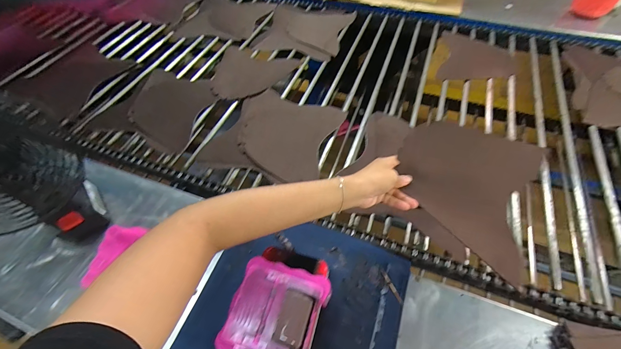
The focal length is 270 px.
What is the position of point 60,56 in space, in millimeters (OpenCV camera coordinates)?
(-862, -408, 935)

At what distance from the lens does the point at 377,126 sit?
0.66 m

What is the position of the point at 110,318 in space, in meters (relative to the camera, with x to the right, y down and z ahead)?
(-0.140, 0.101, 0.190)

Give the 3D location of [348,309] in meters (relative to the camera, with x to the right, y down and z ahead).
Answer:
(0.059, 0.210, 0.422)

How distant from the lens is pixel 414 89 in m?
0.75

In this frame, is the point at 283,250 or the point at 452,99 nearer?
the point at 283,250

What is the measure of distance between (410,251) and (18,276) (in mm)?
699

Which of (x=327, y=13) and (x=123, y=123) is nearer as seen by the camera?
(x=123, y=123)

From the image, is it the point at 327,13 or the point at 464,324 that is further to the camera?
the point at 327,13

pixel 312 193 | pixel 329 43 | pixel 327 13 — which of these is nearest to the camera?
pixel 312 193

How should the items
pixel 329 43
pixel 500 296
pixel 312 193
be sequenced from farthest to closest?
pixel 329 43
pixel 500 296
pixel 312 193

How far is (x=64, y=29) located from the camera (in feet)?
3.46

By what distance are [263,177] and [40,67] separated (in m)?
0.89

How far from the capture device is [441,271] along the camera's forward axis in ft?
1.55

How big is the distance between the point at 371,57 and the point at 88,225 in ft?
2.67

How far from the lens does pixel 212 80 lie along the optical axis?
0.79m

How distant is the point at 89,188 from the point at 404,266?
61.8 centimetres

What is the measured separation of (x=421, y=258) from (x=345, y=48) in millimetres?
659

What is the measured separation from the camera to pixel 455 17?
2.980 feet

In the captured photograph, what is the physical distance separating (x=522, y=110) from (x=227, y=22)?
956 millimetres

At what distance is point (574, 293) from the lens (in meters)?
0.44

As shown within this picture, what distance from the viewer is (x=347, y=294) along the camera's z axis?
1.419 ft

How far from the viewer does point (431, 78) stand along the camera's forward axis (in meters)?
0.77
